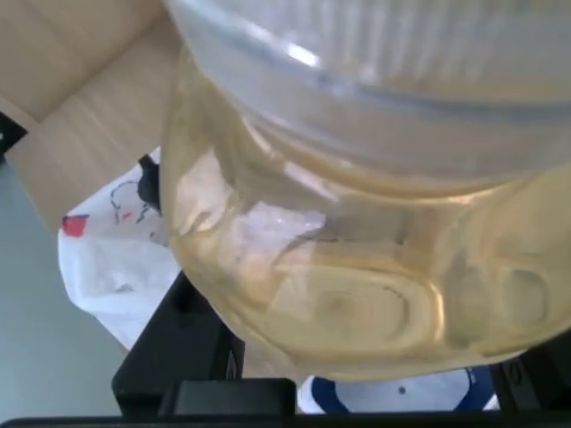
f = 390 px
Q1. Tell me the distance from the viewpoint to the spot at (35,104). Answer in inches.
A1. 24.2in from the camera.

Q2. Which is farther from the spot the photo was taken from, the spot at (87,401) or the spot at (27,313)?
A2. That would be the spot at (27,313).

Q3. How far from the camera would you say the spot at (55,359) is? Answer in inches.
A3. Roughly 49.9in.

